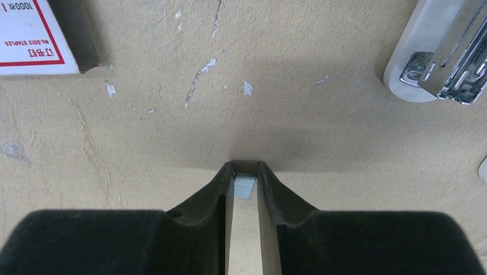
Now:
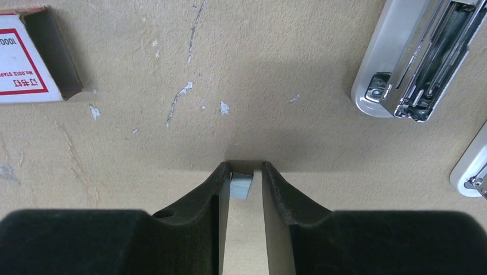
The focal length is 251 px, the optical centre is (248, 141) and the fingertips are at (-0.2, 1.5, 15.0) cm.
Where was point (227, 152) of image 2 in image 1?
[247, 136]
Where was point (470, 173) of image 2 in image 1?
out of view
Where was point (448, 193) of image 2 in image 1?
[474, 187]
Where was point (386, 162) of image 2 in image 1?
[413, 151]
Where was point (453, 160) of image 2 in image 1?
[484, 151]
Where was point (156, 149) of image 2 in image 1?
[173, 131]
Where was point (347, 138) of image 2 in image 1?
[374, 125]
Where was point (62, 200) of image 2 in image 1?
[73, 182]
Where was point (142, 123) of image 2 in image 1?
[159, 102]
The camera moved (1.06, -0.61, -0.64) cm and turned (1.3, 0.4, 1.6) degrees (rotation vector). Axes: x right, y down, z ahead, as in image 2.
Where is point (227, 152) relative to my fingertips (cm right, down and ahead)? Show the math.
In image 1: (247, 136)
Lens distortion: small
Without the rotation = (247, 136) rotated by (-1.3, -0.4, -1.6) degrees = (245, 142)
Disparity in x = 245 - 227 = 18 px
Pixels from centre = 245 - 248 = -3 px
Depth = (focal length * move right - pixels from centre * move ahead) / disparity = (251 * 1.06 - (-3) * (-0.64)) / 18 = (266.06 - 1.92) / 18 = 264.14 / 18 = 14.7 cm
Right of the camera = (x - centre x) * depth / focal length = (227 - 248) * 14.7 / 251 = -1.2 cm
Down from the camera = (y - centre y) * depth / focal length = (152 - 141) * 14.7 / 251 = 0.6 cm
From the fingertips = (right, down, depth) - fingertips = (-1.2, 0.6, 14.7) - (-0.2, 1.5, 15.0) = (-1.0, -0.9, -0.3) cm
Would the fingertips close on that exact spot? maybe
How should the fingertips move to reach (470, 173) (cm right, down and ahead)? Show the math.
In image 1: out of view, so can't triangulate
Depth by eye ~ 14.1 cm
Right of the camera ~ 12.7 cm
Down from the camera ~ 1.8 cm
From the fingertips = (right, down, depth) - fingertips = (12.7, 1.8, 14.1) - (-0.2, 1.5, 15.0) = (12.9, 0.3, -0.9) cm
Would the fingertips close on that exact spot? no
